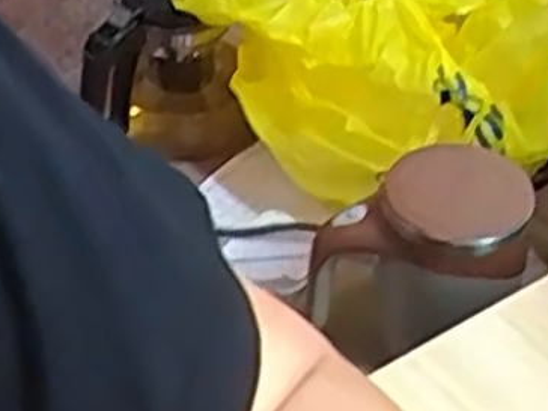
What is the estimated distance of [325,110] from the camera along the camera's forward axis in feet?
2.37

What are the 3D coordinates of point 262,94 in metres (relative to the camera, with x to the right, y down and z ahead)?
(-0.008, -0.080, 0.762)

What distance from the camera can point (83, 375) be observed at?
0.776ft

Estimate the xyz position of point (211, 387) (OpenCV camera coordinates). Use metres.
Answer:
(-0.015, 0.044, 0.258)

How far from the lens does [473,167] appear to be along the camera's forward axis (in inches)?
25.44

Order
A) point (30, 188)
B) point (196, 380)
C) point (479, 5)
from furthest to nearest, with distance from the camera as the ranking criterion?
point (479, 5) → point (196, 380) → point (30, 188)

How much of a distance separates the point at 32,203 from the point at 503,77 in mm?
562

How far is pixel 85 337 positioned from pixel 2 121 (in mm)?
50

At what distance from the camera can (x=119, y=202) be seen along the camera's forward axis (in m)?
0.25

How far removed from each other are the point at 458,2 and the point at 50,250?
54.5 centimetres

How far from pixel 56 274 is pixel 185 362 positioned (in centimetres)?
4.5

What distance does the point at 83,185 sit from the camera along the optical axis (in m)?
0.24

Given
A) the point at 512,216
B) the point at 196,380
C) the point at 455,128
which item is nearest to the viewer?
the point at 196,380

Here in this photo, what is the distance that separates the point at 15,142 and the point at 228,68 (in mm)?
624

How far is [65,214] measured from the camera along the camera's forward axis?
0.23m

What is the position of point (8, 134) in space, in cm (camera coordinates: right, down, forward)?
(-5.6, -1.5, 22.6)

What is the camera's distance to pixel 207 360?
0.848 feet

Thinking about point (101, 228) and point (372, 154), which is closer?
point (101, 228)

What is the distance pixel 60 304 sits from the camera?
227 millimetres

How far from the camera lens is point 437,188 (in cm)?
65.9

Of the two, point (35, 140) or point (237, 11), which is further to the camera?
point (237, 11)

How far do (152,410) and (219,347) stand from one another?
23 millimetres

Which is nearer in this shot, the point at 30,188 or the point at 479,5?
the point at 30,188
